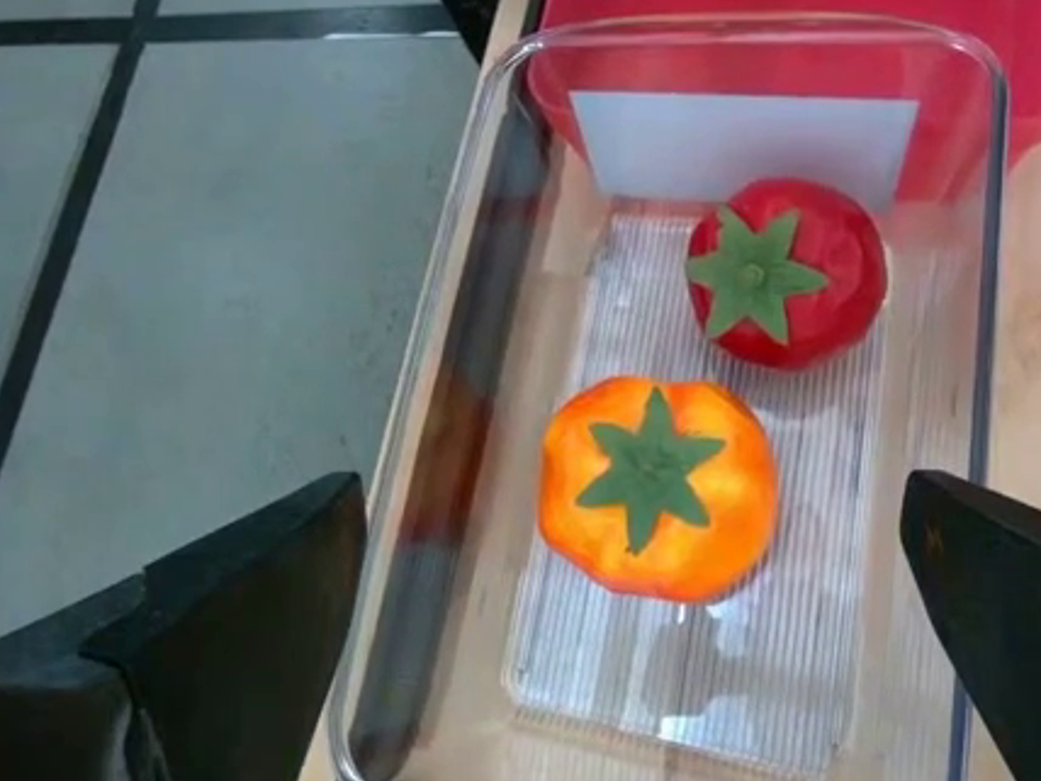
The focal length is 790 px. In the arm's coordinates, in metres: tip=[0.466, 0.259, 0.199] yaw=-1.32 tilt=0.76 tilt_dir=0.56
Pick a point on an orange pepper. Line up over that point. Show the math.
Orange pepper: pixel (655, 487)
Spot straight below the gripper: (742, 613)
Offset right in the image ~ -0.018 m
Offset up in the image ~ 0.034 m
Image right, in the arm's axes = (cos(yaw), sin(yaw)) = (cos(-1.32), sin(-1.32)) = (0.248, -0.969)
Image up, in the arm's axes = (-sin(yaw), cos(yaw)) = (0.969, 0.248)
Move = offset right * image right + offset up * image up = -0.018 * (0.248, -0.969) + 0.034 * (0.969, 0.248) = (0.028, 0.026) m
New position = tip + move = (0.466, 0.259) + (0.028, 0.026) = (0.494, 0.285) m
Distance to move = sqrt(0.028**2 + 0.026**2) = 0.038 m
Lined up before the move (within 0.02 m)? 0.038 >= 0.02, so no
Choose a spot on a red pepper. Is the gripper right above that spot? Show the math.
Red pepper: pixel (784, 271)
Spot straight below the gripper: (742, 613)
Offset right in the image ~ 0.026 m
Offset up in the image ~ 0.099 m
Image right, in the arm's axes = (cos(yaw), sin(yaw)) = (cos(-1.32), sin(-1.32)) = (0.248, -0.969)
Image up, in the arm's axes = (-sin(yaw), cos(yaw)) = (0.969, 0.248)
Move = offset right * image right + offset up * image up = 0.026 * (0.248, -0.969) + 0.099 * (0.969, 0.248) = (0.102, -0.001) m
New position = tip + move = (0.466, 0.259) + (0.102, -0.001) = (0.568, 0.258) m
Distance to move = sqrt(0.102**2 + (-0.001)**2) = 0.102 m
Lined up (within 0.02 m)? 0.102 >= 0.02, so no
